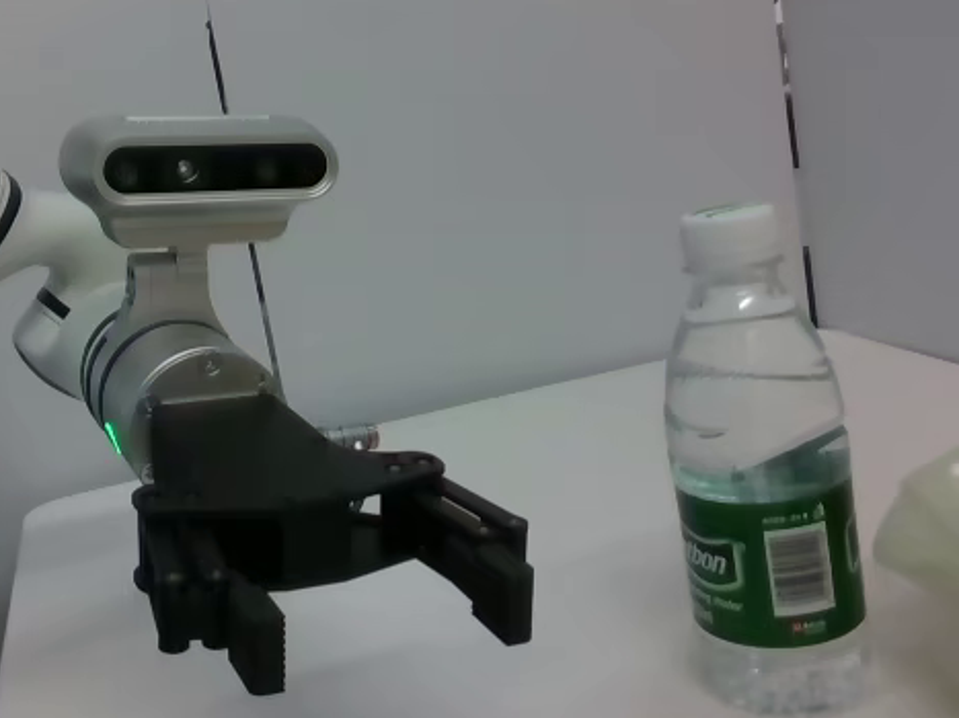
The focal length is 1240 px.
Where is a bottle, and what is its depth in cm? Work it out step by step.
Position in the image: (764, 485)
Edge pixels: (728, 207), (792, 716)
Size in the image = √((792 − 728)² + (716 − 207)²) = 513 px
True size ≈ 17.9 cm
Distance = focal length × true size ÷ size in the image = 1240 × 17.9 ÷ 513 = 43.3 cm
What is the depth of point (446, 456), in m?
0.790
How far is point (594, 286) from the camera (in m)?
0.914
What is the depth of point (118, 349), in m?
0.448
